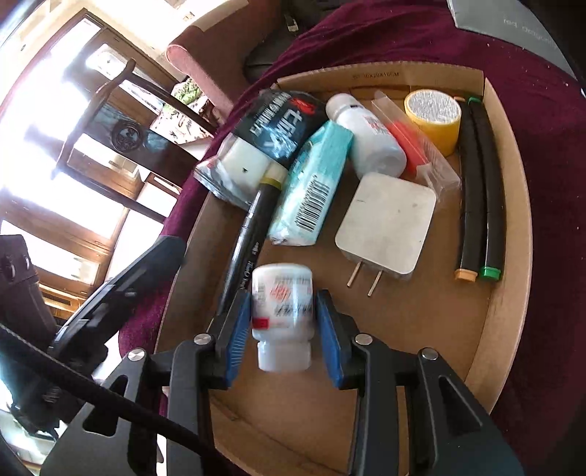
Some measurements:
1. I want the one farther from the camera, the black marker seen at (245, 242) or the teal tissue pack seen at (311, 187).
black marker
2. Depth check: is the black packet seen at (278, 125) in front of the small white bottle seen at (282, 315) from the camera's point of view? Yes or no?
No
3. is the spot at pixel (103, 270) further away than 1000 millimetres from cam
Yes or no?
Yes
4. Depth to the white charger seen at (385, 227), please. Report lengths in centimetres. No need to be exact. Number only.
10
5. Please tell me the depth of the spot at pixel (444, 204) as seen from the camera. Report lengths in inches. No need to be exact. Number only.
4
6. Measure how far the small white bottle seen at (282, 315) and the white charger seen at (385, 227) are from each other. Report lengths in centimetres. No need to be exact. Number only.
7
